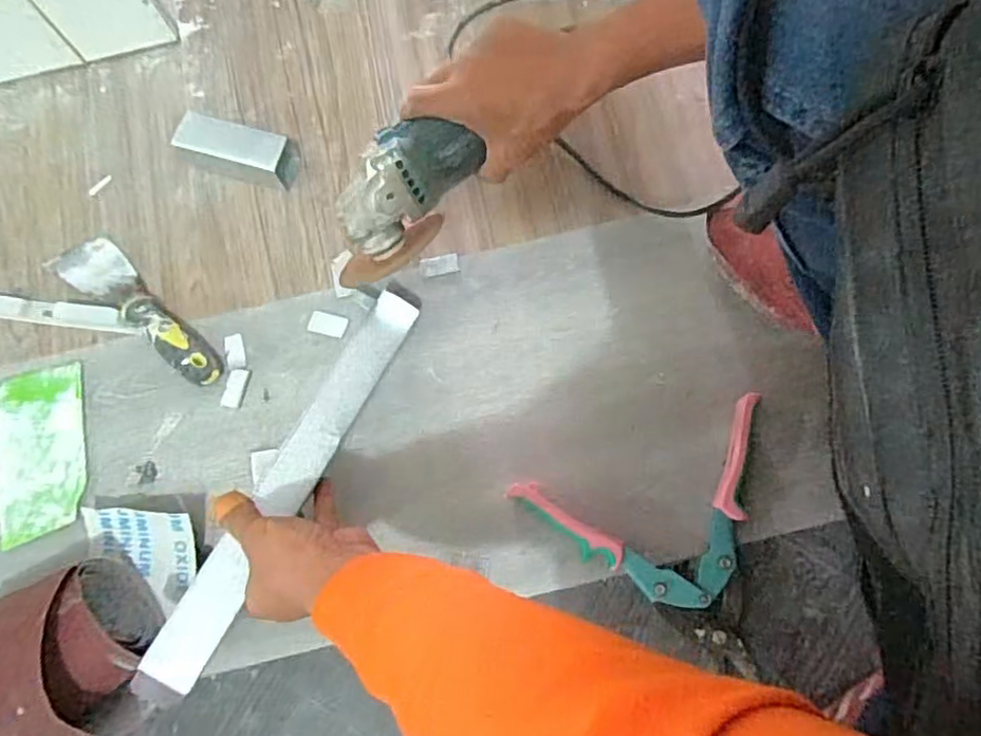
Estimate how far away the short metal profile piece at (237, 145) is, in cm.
63.2
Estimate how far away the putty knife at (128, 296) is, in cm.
60.6
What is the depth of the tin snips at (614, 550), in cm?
53.4
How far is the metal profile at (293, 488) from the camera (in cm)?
49.4
